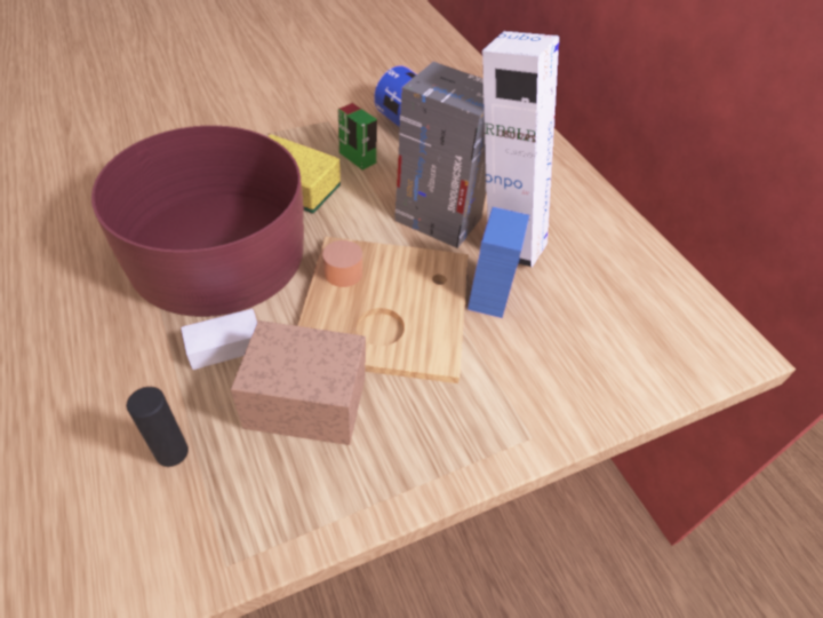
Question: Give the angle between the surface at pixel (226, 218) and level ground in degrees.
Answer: 0

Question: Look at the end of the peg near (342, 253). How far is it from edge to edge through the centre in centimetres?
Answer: 4

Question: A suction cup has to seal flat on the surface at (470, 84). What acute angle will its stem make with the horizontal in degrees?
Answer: 90

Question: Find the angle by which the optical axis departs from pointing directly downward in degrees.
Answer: 40

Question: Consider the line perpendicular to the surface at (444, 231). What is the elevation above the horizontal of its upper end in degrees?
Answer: 0

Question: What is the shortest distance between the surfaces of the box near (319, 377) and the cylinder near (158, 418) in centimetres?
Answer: 4

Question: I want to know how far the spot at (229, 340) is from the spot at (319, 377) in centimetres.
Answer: 11

